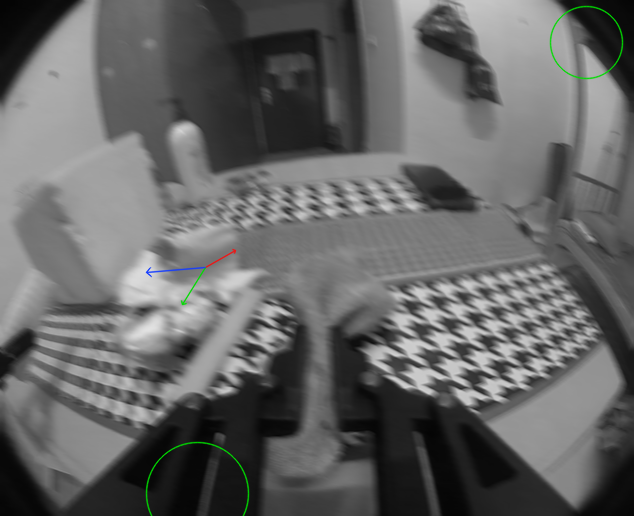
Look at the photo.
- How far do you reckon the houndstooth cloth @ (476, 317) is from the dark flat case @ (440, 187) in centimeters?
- ~23.4 centimetres
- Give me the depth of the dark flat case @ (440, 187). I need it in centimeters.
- ~31.6 centimetres
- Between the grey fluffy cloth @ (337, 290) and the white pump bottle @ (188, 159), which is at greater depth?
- The white pump bottle
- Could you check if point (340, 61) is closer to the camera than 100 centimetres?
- No
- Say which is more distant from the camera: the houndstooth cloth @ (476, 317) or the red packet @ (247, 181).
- The red packet
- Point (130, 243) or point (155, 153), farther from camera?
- Point (155, 153)
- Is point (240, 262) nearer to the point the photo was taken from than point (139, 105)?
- Yes
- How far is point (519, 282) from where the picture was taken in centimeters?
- ~17.6 centimetres
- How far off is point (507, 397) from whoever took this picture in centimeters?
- ~10.5 centimetres
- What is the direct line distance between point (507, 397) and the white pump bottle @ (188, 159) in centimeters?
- ~47.6 centimetres
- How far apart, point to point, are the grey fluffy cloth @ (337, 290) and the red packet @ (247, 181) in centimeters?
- ~31.0 centimetres
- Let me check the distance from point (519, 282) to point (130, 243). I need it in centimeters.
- ~43.8 centimetres
